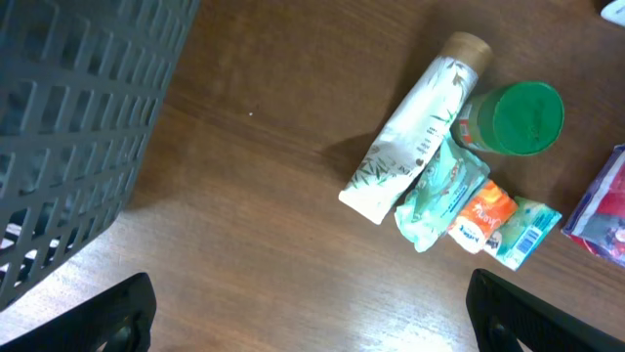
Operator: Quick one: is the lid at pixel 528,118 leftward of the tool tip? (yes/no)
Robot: no
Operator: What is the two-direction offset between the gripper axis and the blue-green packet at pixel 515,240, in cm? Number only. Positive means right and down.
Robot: 21.5, 13.5
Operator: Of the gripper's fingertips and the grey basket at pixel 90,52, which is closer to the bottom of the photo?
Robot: the gripper's fingertips
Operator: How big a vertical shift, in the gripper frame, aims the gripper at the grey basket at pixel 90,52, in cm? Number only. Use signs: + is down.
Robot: -5.8
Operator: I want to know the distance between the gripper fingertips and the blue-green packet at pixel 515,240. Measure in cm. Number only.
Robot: 32.4
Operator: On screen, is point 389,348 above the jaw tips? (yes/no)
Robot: no
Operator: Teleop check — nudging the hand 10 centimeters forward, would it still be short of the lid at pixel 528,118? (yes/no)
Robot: yes
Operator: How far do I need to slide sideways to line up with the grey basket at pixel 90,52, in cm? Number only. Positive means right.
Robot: -12.2
